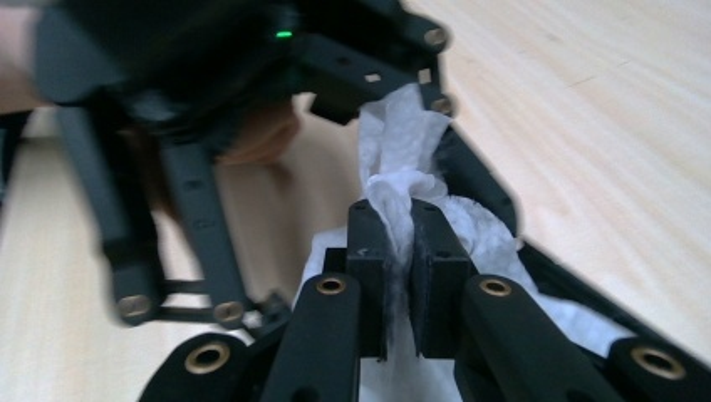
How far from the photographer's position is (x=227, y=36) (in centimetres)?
9.2

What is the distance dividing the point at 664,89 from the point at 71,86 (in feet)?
0.866

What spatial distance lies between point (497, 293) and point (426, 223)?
0.078 feet

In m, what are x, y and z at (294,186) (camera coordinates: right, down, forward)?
(-0.031, -0.007, 0.187)

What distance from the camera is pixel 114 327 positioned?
0.497 feet

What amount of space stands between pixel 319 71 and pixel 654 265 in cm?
14.7

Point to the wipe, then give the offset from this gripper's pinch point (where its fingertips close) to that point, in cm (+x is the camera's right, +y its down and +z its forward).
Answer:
(403, 133), offset (0.3, -2.3, -2.2)

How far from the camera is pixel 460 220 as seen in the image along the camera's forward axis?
9.4cm

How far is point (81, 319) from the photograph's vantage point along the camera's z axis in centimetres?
15.6

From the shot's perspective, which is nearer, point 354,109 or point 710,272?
point 354,109

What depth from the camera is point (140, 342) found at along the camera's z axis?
147 millimetres

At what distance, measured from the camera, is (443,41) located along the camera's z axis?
115mm

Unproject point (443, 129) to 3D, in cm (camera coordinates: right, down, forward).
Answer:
(2.3, -1.9, 9.6)

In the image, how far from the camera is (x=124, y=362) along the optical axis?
14.3 cm

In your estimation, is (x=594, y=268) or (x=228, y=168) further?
(x=228, y=168)

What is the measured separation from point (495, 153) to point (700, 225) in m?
0.087

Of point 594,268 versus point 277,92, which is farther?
point 594,268

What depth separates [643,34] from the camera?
229 mm
